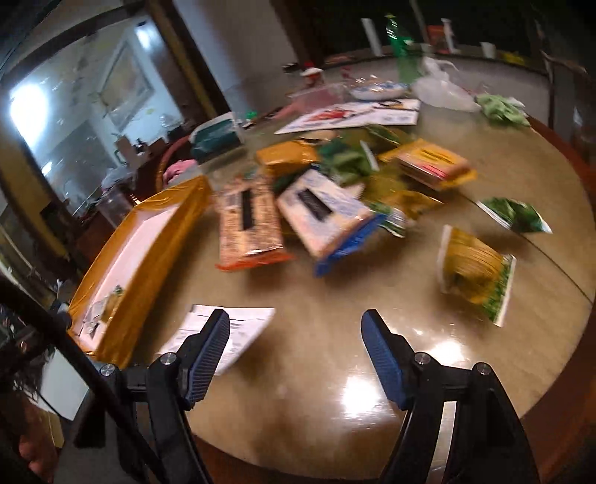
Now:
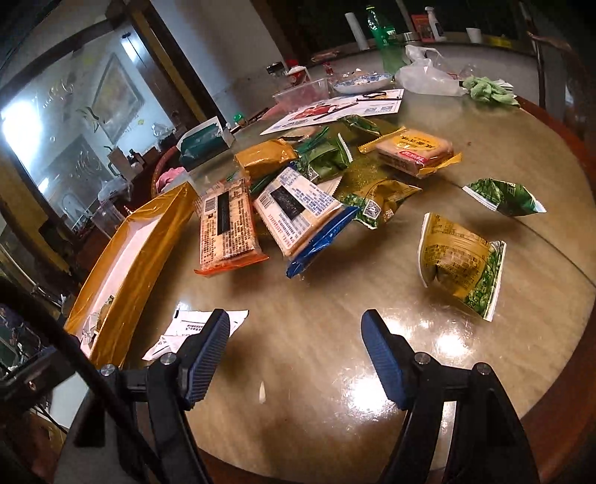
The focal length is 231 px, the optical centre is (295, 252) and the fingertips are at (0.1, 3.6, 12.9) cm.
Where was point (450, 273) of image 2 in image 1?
[468, 281]
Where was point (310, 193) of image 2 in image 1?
[337, 197]
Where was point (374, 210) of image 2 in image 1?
[399, 218]
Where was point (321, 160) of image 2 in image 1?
[345, 165]
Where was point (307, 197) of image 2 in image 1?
[334, 201]
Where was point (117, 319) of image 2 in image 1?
[127, 311]
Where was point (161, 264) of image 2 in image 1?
[174, 257]
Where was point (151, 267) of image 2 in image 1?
[164, 259]
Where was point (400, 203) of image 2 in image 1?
[421, 213]
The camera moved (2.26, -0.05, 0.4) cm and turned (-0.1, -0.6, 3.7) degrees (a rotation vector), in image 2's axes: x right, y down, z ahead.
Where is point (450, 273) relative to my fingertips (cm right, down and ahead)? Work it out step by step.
In image 1: (468, 281)
Lens distortion: too large to triangulate
Estimated depth ≈ 10.2 cm
Right of the camera ≈ 8.2 cm
Down from the camera ≈ 1.1 cm
From the fingertips = (right, down, depth) - fingertips = (8.2, 1.1, 10.2) - (0.1, 3.6, 12.9) = (8.1, -2.5, -2.7) cm
Between the fingers? no
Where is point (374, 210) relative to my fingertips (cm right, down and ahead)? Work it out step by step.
In image 1: (399, 218)
Lens distortion: too large to triangulate
Estimated depth ≈ 15.4 cm
Right of the camera ≈ 5.6 cm
Down from the camera ≈ -2.9 cm
From the fingertips = (right, down, depth) - fingertips = (5.6, -2.9, 15.4) - (0.1, 3.6, 12.9) = (5.5, -6.5, 2.5) cm
Between the fingers? no
